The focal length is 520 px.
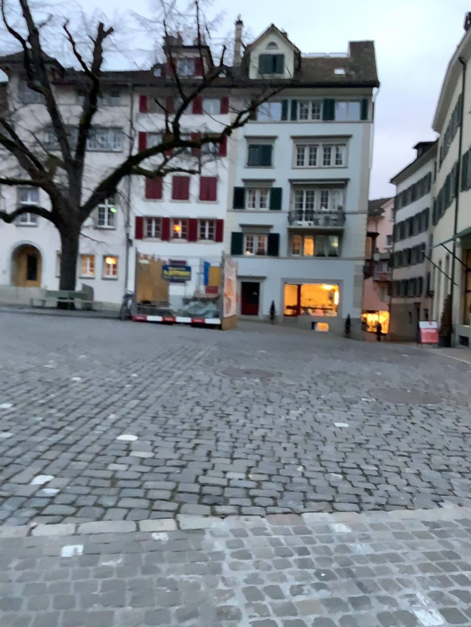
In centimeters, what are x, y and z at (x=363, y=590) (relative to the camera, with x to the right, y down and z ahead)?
(55, 121, 223)

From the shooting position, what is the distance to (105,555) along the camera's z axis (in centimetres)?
240

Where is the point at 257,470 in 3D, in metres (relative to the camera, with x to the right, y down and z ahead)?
(0.16, 1.16, 3.71)

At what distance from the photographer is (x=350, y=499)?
3.26m

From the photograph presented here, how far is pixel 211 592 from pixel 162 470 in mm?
1503

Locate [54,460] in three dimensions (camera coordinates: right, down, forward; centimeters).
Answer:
(-127, 108, 368)

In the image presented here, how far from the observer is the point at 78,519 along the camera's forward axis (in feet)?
9.13

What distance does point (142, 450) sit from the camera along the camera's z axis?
3.99 metres

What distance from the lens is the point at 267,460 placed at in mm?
3936

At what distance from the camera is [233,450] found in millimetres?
4129

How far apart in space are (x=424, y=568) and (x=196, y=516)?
1.19 m

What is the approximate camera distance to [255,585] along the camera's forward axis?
2225 mm

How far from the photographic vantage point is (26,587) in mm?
2111

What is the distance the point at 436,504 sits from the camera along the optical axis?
127 inches
